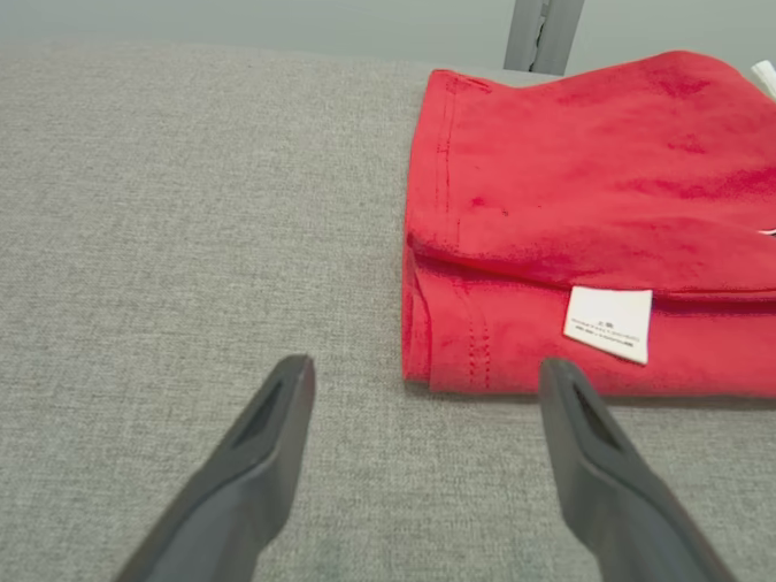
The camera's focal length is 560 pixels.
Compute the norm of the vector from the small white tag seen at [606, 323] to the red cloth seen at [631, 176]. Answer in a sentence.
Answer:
I'd say 11.2 cm.
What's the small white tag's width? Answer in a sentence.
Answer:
It's about 2.7 cm across.
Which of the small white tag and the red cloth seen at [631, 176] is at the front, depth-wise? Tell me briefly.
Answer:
The small white tag, by the look of it.
